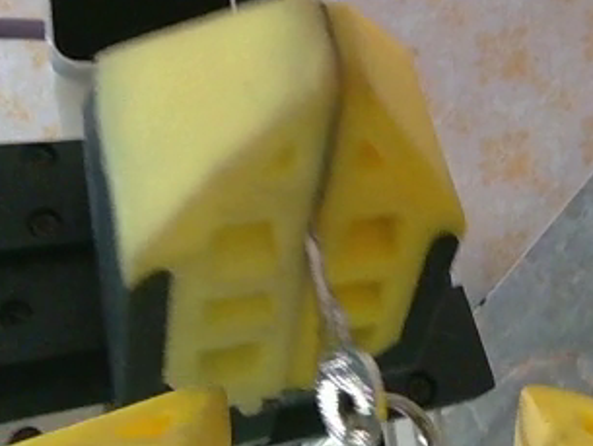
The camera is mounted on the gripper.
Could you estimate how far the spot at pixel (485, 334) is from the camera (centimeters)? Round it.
59 cm
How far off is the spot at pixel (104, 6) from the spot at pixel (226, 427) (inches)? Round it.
4 in
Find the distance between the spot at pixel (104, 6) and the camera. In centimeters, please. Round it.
17 cm
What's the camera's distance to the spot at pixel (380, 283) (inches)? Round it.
5 in
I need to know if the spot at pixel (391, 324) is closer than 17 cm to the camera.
yes
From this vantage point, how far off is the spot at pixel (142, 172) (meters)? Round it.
0.10 m
